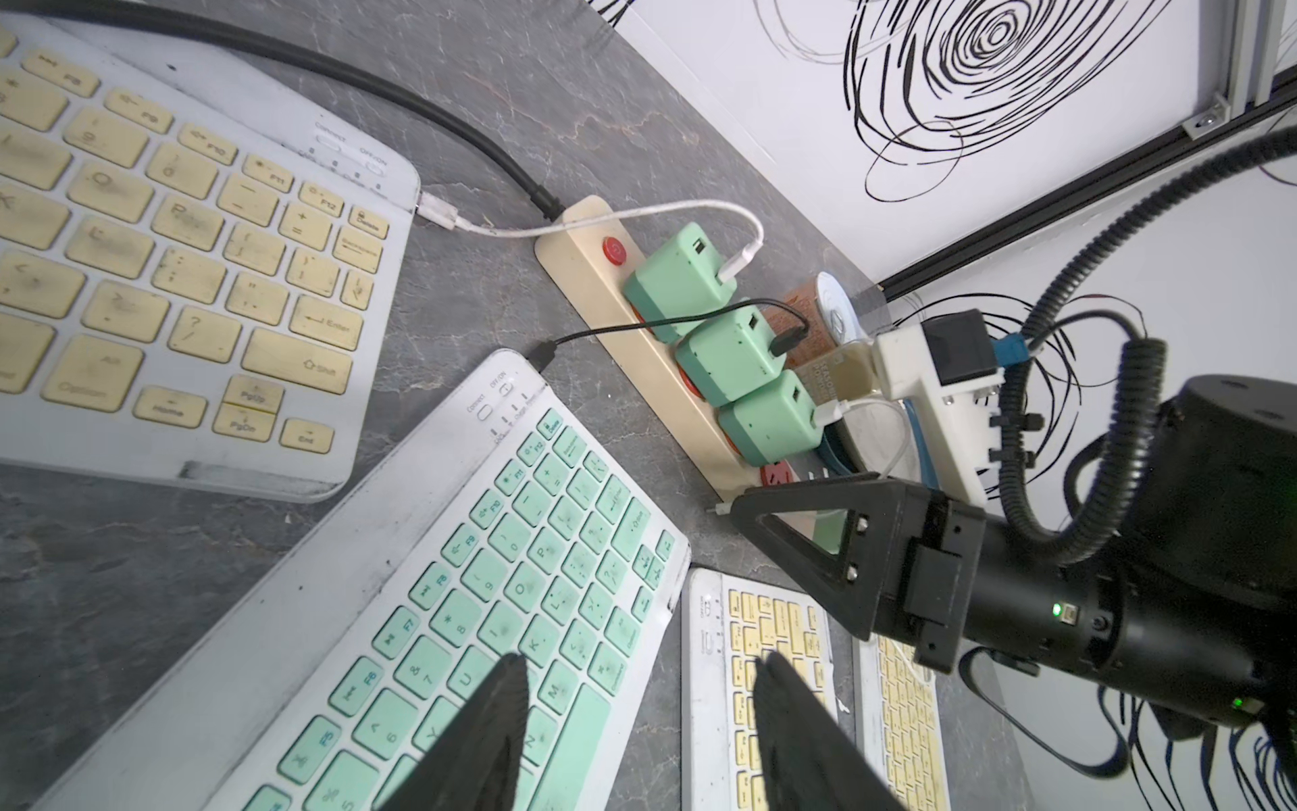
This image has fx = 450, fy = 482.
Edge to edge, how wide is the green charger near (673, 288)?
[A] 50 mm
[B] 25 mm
[A] 50 mm
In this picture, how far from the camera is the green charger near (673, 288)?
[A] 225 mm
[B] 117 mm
[A] 225 mm
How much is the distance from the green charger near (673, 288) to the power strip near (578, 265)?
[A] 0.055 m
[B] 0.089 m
[A] 0.055 m
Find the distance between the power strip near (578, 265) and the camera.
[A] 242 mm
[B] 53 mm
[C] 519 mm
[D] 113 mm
[A] 242 mm
